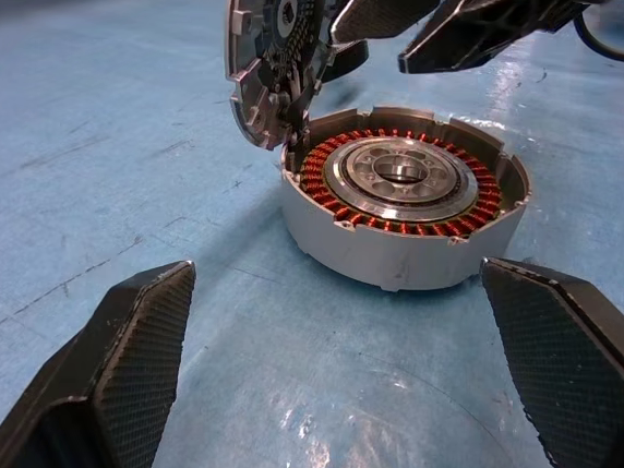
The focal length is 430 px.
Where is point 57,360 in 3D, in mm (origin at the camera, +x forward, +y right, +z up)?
(64, -39, -19)

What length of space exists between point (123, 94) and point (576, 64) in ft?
1.19

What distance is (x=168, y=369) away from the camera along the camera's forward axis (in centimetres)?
8.8

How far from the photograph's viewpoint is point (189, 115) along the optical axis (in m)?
0.26

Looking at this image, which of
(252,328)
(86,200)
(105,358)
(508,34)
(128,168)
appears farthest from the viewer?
(128,168)

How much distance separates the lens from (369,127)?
20.5cm

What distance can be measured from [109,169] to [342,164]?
119 mm

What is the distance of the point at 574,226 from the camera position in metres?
0.19

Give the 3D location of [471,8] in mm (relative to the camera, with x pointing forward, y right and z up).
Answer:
(110, 40, 57)

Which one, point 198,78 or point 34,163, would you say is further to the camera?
point 198,78

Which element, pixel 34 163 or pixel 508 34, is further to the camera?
pixel 34 163

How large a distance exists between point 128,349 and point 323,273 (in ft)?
0.33

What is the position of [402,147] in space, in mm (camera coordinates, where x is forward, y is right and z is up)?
(183, 38, 36)

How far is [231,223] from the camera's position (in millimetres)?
184

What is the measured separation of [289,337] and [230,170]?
0.345ft

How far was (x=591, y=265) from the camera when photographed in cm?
17.4

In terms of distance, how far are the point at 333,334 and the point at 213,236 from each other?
0.07 meters

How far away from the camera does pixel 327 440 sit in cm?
11.5

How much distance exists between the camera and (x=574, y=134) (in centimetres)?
26.5

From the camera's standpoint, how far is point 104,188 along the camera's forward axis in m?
0.20

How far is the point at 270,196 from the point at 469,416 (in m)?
0.12

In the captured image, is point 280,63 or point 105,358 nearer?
point 105,358

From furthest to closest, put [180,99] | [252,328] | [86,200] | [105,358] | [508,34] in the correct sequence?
[180,99]
[86,200]
[252,328]
[508,34]
[105,358]
